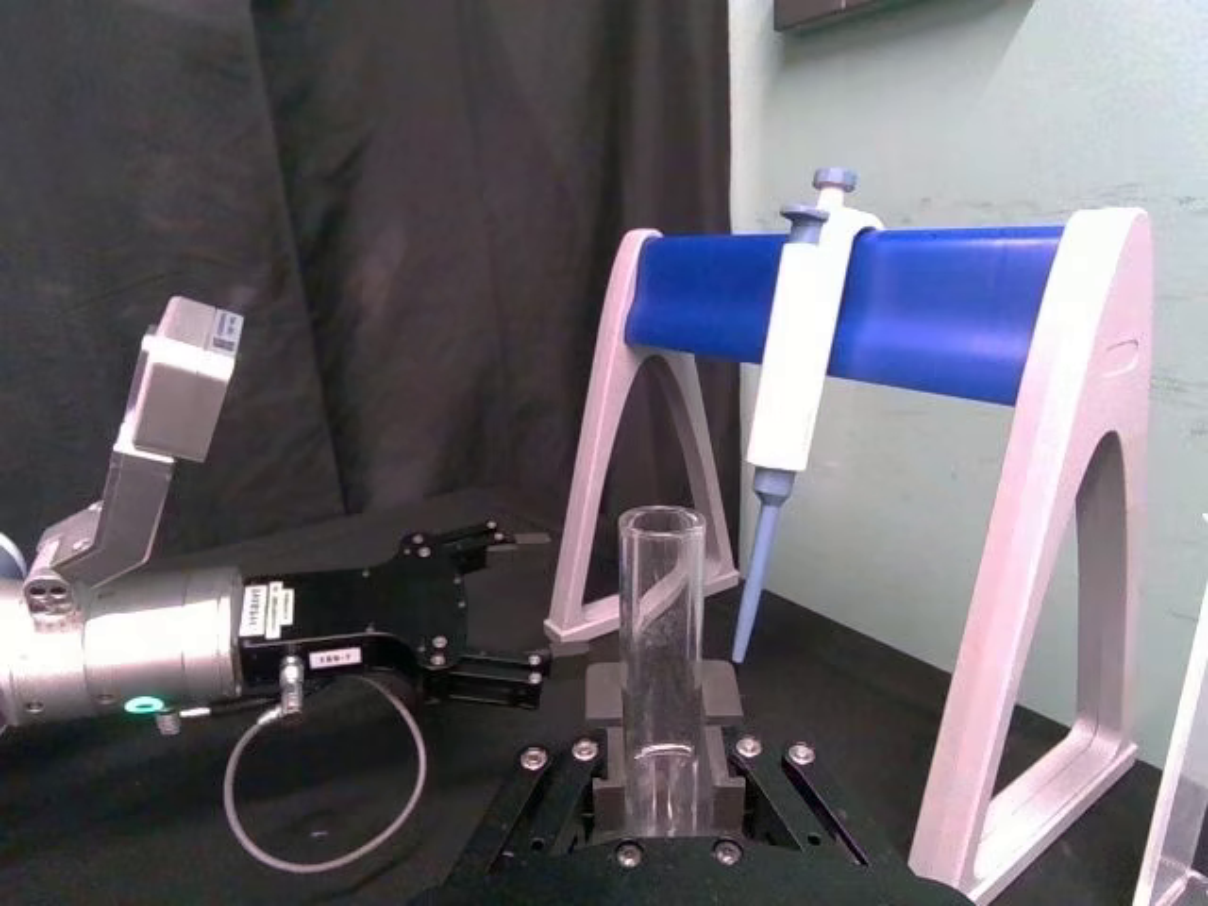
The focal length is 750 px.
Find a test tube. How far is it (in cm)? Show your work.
Location: (669, 803)
Endpoints: (623, 672), (698, 670)
Span in pixels = √((698 - 623)² + (672 - 670)²) = 75 px
Physical span ≈ 1.5 cm
Distance from the camera = focal length × physical span / span in pixels = 750 × 1.5 / 75 = 15.0 cm
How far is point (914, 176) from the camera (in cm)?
70.6
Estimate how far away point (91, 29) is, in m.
0.543
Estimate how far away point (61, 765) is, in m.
0.416
